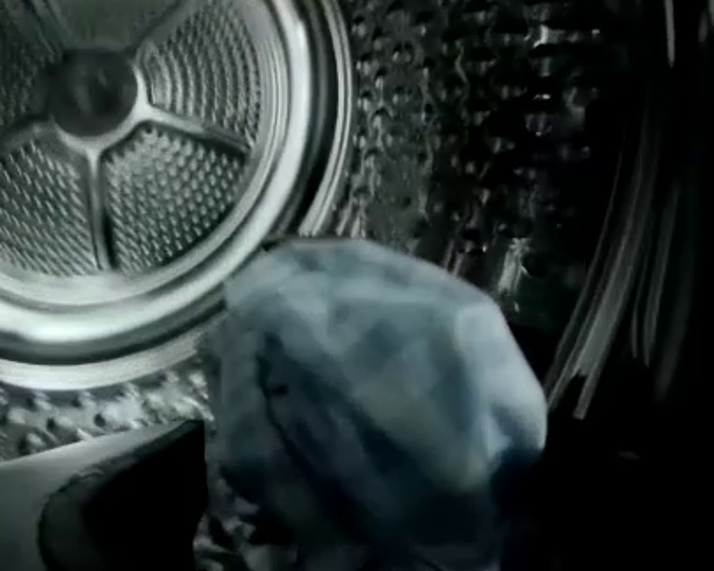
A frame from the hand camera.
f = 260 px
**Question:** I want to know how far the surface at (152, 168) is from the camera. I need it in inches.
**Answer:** about 9.1 in

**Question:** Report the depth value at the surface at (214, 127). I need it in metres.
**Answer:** about 0.249 m

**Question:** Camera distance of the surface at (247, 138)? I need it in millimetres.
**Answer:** about 274 mm

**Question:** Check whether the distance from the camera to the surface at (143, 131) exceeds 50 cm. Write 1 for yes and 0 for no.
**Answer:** 0

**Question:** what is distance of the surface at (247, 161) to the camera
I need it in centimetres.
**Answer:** about 28.4 cm

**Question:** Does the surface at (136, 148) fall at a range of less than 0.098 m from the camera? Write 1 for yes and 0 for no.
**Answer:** 0

